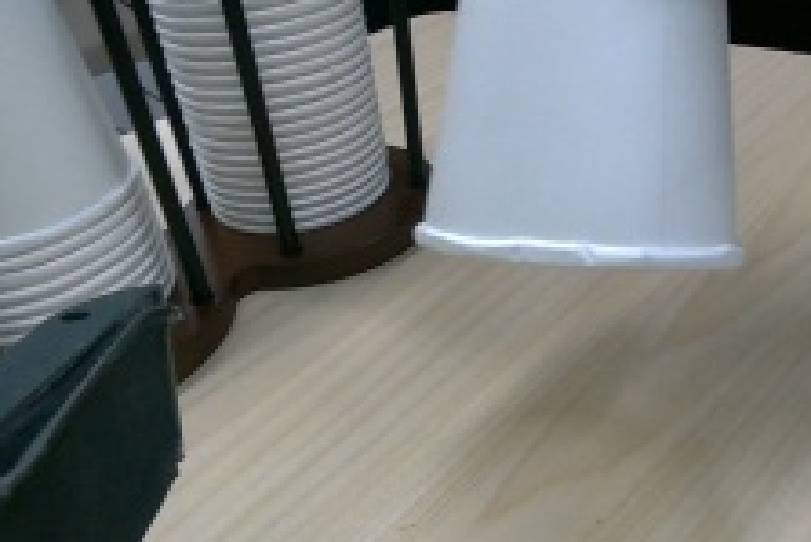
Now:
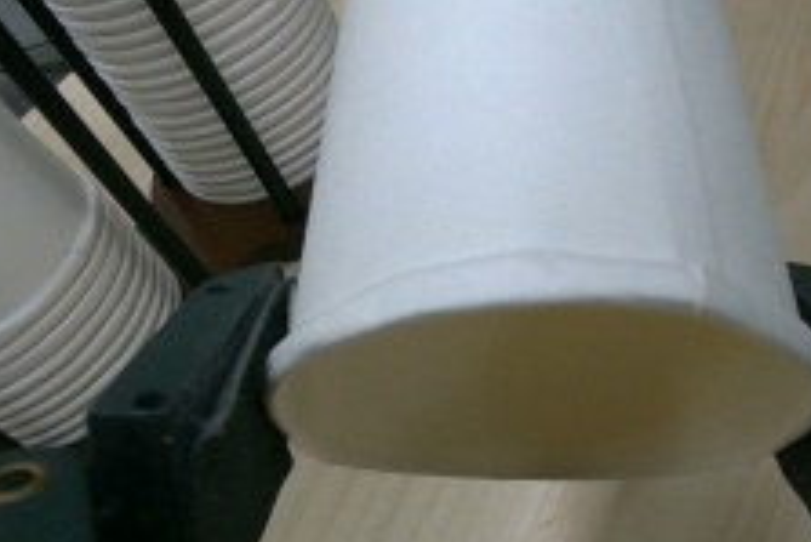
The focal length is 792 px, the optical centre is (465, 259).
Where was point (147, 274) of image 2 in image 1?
[153, 250]
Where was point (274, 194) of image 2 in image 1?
[282, 231]
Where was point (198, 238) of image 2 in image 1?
[206, 248]
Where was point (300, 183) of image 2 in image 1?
[305, 228]
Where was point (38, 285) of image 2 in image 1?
[63, 217]
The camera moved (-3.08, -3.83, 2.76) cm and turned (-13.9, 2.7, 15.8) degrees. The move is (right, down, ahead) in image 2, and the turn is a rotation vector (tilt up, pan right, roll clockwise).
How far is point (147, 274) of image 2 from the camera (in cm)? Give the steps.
In image 1: (153, 250)
Lens distortion: small
With the camera's turn undone = (153, 250) rotated by (13.9, -2.7, -15.8) degrees = (86, 150)
Shift in y = 150 - 274 = -124 px
Pixels from centre = 150 - 259 = -109 px
Depth = (focal length * move down - pixels from centre * move ahead) / shift = (792 * (-3.83) - (-109) * 2.76) / (-124) = (-3033.36 - (-300.84)) / (-124) = -2732.52 / (-124) = 22.0 cm
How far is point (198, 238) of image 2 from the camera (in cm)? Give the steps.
In image 1: (206, 248)
Lens distortion: small
With the camera's turn undone = (206, 248) rotated by (13.9, -2.7, -15.8) degrees = (138, 133)
Shift in y = 133 - 238 = -105 px
Pixels from centre = 133 - 259 = -126 px
Depth = (focal length * move down - pixels from centre * move ahead) / shift = (792 * (-3.83) - (-126) * 2.76) / (-105) = (-3033.36 - (-347.76)) / (-105) = -2685.6 / (-105) = 25.6 cm
